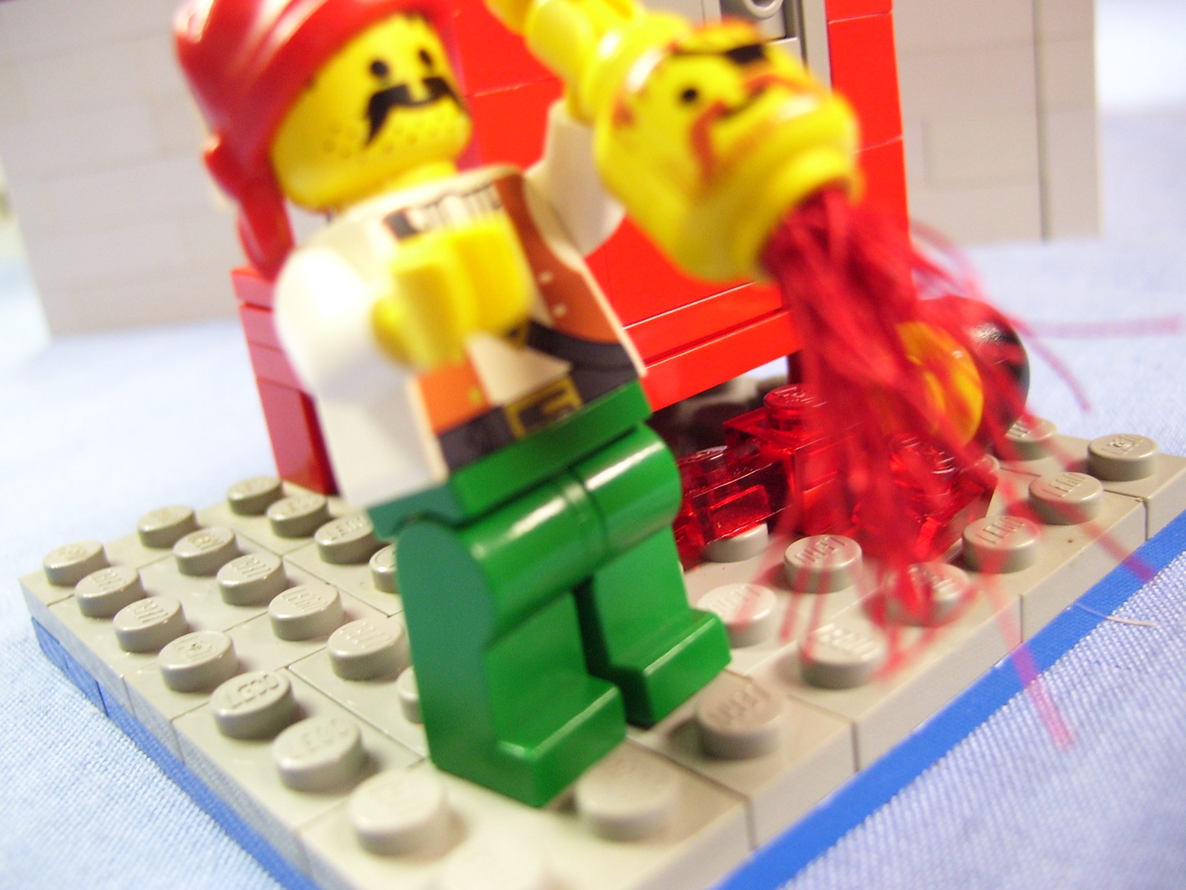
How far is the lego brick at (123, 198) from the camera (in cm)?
20.8
